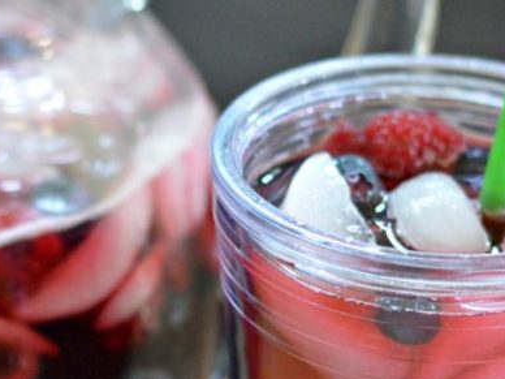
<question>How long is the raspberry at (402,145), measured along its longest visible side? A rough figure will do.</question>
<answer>around 0.03 m</answer>
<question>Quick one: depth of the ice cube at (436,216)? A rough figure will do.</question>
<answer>It's 0.56 m away.</answer>
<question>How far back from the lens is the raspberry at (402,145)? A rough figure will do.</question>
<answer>Maybe 0.59 m.</answer>
